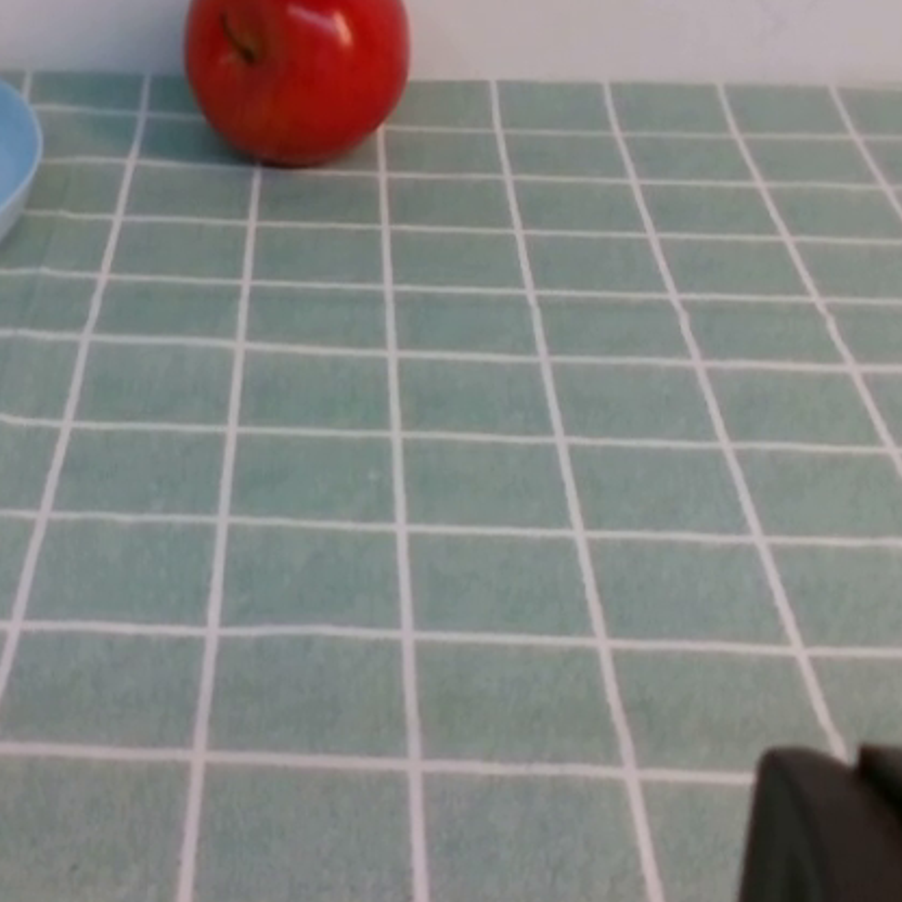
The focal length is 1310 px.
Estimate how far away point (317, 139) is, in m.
0.446
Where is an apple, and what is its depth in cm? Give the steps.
Location: (295, 46)
Opposite edges: (185, 54), (408, 54)
Size in the image = 408 - 185 = 223 px
Real size ~ 7.6 cm
Depth = focal length * real size / size in the image = 1310 * 7.6 / 223 = 44.6 cm
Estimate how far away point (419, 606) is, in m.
0.318
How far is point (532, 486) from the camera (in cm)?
35.0
